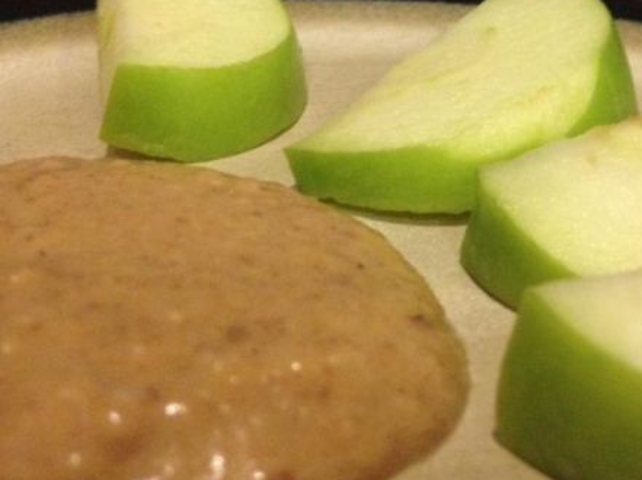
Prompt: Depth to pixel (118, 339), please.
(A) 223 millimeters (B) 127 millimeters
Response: (A) 223 millimeters

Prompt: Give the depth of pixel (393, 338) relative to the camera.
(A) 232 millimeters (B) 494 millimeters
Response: (A) 232 millimeters

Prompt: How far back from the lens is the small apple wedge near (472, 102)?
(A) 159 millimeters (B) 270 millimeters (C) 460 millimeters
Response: (B) 270 millimeters

